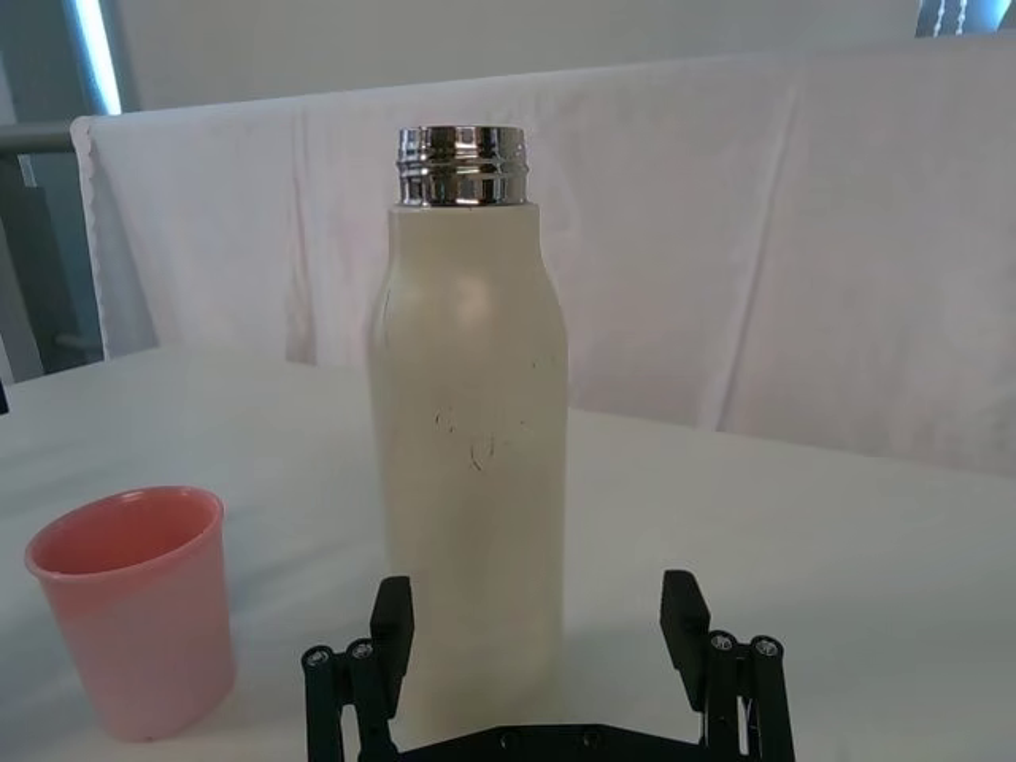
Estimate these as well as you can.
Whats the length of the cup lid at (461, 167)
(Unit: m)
around 0.034 metres
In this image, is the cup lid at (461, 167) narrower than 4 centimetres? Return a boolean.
true
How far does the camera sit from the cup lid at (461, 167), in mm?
around 164 millimetres
